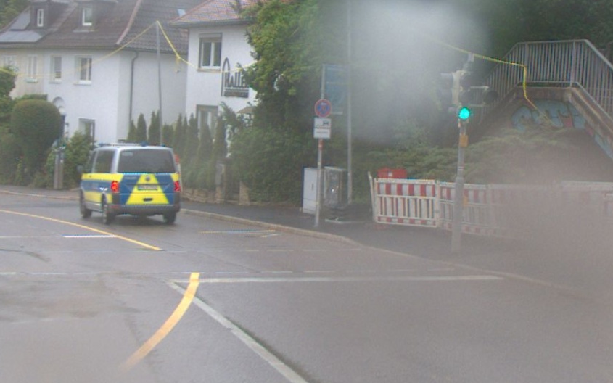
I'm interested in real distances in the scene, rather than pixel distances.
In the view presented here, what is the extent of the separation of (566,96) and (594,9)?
4024mm

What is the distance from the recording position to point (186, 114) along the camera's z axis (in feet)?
158

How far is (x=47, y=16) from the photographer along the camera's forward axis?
198 ft

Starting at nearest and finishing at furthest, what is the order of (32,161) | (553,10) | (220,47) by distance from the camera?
(553,10), (220,47), (32,161)

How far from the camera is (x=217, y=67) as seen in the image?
45.9 meters

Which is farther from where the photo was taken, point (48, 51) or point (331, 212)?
point (48, 51)

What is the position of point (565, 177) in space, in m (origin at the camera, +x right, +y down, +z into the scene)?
(5.78, -0.30, 26.18)

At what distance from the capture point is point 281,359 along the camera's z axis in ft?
32.3

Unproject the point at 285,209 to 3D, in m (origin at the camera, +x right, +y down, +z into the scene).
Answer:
(-0.62, 0.49, 34.83)

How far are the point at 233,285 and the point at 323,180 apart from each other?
1654cm

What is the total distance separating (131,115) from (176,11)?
6.05m

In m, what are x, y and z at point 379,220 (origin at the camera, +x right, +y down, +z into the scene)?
(1.67, 0.64, 26.98)

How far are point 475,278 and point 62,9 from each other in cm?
4698

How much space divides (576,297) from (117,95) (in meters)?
40.2

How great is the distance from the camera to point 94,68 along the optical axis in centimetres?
5487

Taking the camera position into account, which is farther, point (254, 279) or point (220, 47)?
point (220, 47)

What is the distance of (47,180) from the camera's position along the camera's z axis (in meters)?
52.0

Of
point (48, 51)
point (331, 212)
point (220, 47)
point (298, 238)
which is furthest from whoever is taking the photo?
point (48, 51)

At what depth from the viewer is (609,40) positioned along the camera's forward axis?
95.6 ft

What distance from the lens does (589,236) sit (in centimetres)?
2106

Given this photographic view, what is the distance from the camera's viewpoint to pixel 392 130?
31.1m

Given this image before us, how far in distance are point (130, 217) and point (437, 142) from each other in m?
8.43

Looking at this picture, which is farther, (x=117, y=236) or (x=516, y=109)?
(x=516, y=109)
